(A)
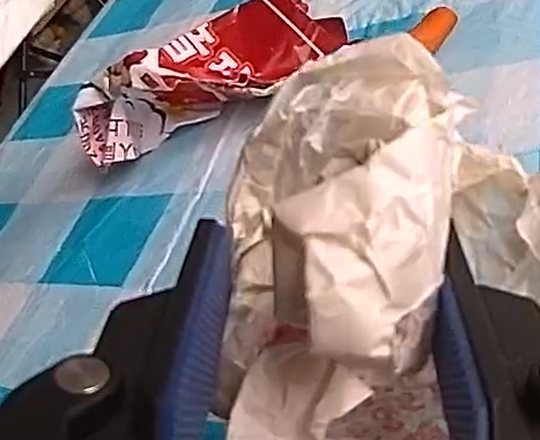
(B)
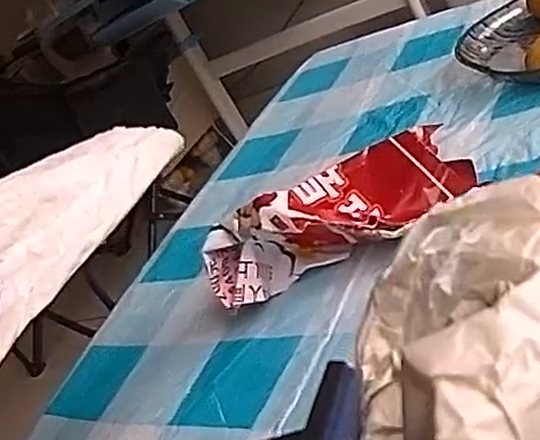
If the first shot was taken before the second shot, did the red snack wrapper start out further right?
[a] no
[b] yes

a

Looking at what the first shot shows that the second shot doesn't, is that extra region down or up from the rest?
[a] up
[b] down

b

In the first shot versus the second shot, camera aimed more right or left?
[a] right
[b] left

a

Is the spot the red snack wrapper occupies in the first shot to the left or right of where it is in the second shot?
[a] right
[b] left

b

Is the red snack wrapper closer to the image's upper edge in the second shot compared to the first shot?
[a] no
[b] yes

a

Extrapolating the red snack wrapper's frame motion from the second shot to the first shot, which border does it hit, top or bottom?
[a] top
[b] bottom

a

